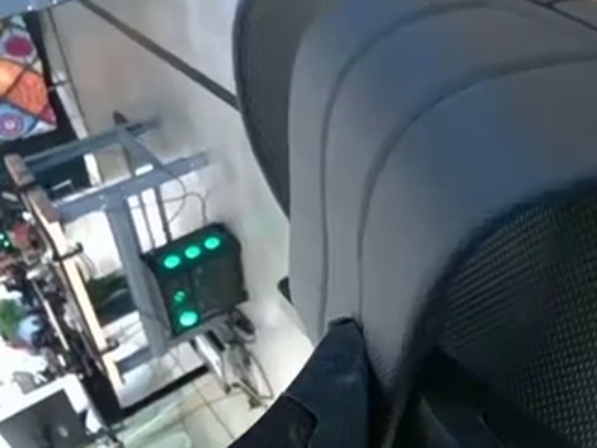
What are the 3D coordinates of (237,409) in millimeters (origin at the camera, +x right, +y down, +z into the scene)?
(-408, 1243, 3990)

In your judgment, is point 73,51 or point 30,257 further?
point 73,51

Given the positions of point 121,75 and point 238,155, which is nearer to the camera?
point 238,155

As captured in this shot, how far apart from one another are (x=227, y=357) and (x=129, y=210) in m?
1.24

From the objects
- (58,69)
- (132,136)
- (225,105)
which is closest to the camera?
(225,105)

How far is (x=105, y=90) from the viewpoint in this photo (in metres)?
4.10

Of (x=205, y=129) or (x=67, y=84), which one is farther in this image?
(x=67, y=84)

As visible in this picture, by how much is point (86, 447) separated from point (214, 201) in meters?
1.77

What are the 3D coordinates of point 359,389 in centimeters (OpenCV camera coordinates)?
(0.8, 2.1, 7.7)

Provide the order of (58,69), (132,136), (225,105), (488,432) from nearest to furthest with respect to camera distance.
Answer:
(488,432)
(225,105)
(132,136)
(58,69)

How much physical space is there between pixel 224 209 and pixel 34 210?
2.984 ft

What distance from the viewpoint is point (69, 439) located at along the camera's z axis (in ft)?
11.95

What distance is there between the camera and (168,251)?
3.14 metres

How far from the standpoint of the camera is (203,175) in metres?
3.21

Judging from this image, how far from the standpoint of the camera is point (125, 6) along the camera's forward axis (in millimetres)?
3193

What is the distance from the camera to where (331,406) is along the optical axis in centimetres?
7.1

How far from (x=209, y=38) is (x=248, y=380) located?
88.55 inches

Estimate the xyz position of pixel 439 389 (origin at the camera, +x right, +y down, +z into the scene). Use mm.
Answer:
(18, 21, 75)

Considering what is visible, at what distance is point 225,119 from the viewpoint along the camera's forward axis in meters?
2.71

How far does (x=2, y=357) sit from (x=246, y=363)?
4.951 feet

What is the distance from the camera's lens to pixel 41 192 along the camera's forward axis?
2.98 metres

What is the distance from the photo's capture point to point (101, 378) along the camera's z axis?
11.362 ft

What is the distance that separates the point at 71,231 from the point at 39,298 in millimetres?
571
